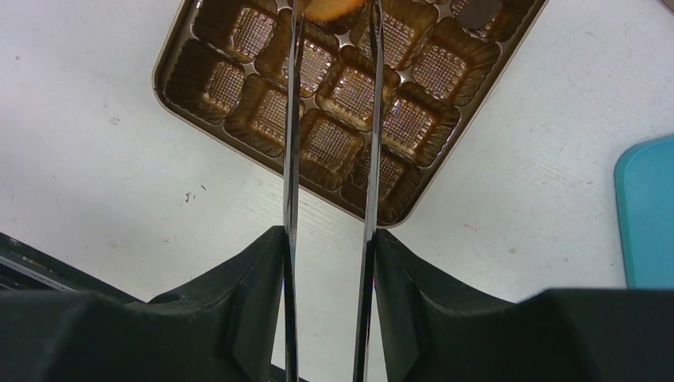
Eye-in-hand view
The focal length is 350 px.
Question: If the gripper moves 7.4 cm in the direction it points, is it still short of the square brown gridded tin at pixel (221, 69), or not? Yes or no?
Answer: Yes

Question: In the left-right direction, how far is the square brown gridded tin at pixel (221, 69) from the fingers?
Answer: Left 8.0 cm

